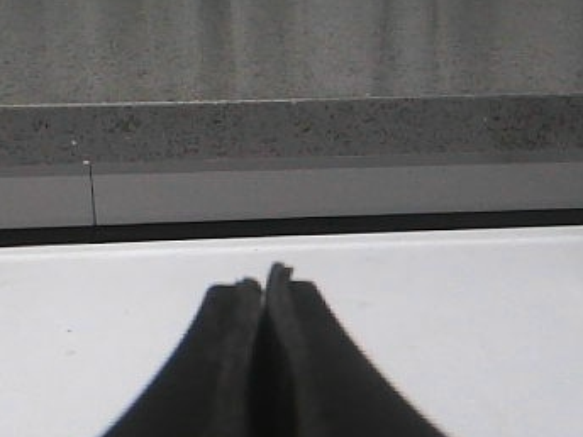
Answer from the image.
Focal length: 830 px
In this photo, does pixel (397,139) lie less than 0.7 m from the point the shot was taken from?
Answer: yes
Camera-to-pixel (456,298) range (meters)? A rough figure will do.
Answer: Looks like 0.49 m.
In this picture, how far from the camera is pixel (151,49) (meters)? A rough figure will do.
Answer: I'd estimate 0.60 m.
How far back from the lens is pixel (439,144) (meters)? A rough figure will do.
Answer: The depth is 0.53 m.
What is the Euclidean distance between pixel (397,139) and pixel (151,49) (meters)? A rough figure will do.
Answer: I get 0.20 m.
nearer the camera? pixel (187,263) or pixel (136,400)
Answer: Pixel (136,400), I think.
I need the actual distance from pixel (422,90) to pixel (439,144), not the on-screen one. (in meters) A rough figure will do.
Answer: ~0.04 m
